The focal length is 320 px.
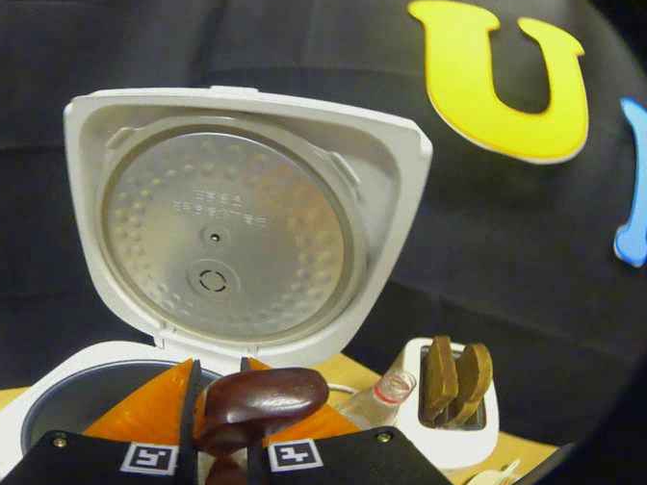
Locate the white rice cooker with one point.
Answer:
(4, 440)

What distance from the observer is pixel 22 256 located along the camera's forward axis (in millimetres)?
508

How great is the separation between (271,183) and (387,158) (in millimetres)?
67

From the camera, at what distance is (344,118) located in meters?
0.15

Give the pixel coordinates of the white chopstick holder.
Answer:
(483,484)

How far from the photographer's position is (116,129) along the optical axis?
15.0 centimetres

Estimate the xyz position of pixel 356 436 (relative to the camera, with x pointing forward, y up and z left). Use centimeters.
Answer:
(7.7, -6.6, -1.6)

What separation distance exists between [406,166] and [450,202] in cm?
34.3

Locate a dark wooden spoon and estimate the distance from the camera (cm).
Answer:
(264, 401), 7.6 cm

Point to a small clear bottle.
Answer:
[379, 396]

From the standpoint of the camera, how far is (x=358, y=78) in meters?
0.47

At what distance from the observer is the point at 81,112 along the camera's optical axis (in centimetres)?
13.5

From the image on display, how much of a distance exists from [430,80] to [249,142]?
0.41 metres

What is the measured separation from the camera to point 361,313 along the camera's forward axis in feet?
0.67

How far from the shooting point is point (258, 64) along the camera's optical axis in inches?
22.26

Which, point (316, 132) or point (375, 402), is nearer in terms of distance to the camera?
point (316, 132)

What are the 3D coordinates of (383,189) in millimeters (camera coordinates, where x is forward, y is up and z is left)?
(168, 32, -35)

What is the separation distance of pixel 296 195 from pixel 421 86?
409 millimetres

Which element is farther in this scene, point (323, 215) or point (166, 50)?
point (166, 50)

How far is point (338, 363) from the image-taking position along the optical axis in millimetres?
500

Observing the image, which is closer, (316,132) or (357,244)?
(316,132)
